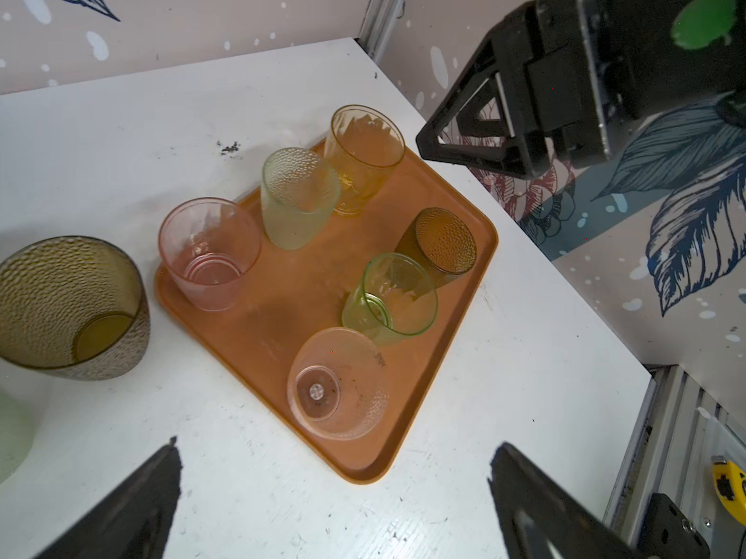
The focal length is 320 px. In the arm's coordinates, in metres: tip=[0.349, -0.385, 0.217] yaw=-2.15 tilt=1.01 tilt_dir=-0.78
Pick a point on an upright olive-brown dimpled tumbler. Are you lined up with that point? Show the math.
Upright olive-brown dimpled tumbler: pixel (62, 307)
Where the gripper would land if lowered straight down: (255, 467)
Offset right in the image ≈ -0.154 m
Offset up in the image ≈ 0.096 m
Image right, in the arm's axes = (cos(yaw), sin(yaw)) = (cos(-2.15), sin(-2.15)) = (-0.547, -0.837)
Image up, in the arm's axes = (-sin(yaw), cos(yaw)) = (0.837, -0.547)
Move = offset right × image right + offset up × image up = -0.154 × (-0.547, -0.837) + 0.096 × (0.837, -0.547) = (0.165, 0.076) m
New position = tip + move = (0.349, -0.385) + (0.165, 0.076) = (0.514, -0.309) m
Distance to move = √(0.165² + 0.076²) = 0.182 m
Lined up (within 0.02 m)? 0.182 ≥ 0.02, so no
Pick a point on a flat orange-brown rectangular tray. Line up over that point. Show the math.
Flat orange-brown rectangular tray: pixel (291, 304)
Where the gripper would land if lowered straight down: (255, 467)
Offset right in the image ≈ 0.020 m
Offset up in the image ≈ 0.136 m
Image right, in the arm's axes = (cos(yaw), sin(yaw)) = (cos(-2.15), sin(-2.15)) = (-0.547, -0.837)
Image up, in the arm's axes = (-sin(yaw), cos(yaw)) = (0.837, -0.547)
Move = offset right × image right + offset up × image up = 0.020 × (-0.547, -0.837) + 0.136 × (0.837, -0.547) = (0.103, -0.091) m
New position = tip + move = (0.349, -0.385) + (0.103, -0.091) = (0.452, -0.476) m
Distance to move = √(0.103² + (-0.091)²) = 0.137 m
Lined up already (within 0.02 m)? 0.137 ≥ 0.02, so no
